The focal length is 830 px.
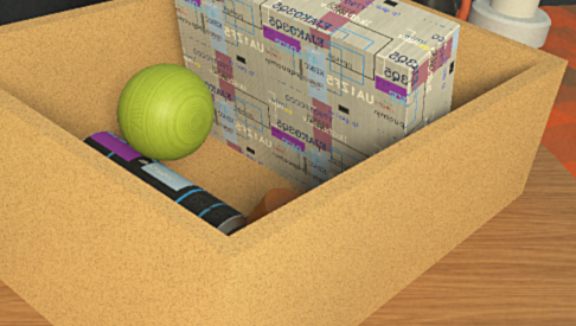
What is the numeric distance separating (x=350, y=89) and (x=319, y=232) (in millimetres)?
143

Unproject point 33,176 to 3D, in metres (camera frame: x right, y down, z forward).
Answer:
(-0.136, 0.007, 0.439)

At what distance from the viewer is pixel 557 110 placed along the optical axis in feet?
2.795

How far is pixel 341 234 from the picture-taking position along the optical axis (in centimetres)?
44.0

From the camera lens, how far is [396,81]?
49.9 cm

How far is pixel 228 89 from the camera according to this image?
0.626 m

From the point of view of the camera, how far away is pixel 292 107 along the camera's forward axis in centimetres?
58.5

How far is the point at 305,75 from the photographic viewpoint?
554 millimetres

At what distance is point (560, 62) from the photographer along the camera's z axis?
627mm

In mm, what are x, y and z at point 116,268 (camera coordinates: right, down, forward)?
(-86, 53, 415)

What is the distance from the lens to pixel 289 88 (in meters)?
0.574

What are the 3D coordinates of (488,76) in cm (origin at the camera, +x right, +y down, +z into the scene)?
(15.9, -6.9, 66.4)

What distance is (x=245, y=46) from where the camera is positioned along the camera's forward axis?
57.9cm

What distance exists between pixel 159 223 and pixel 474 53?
369 millimetres
